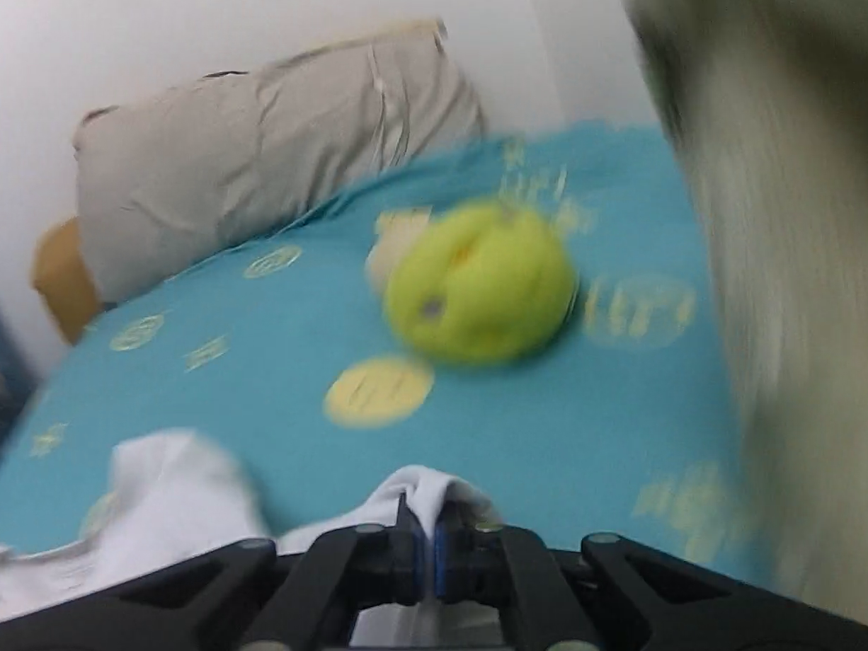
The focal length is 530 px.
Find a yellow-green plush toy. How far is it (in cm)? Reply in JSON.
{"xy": [480, 284], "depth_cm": 32.2}
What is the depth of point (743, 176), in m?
0.109
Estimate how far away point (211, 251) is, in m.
0.726
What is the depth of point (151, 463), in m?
0.264
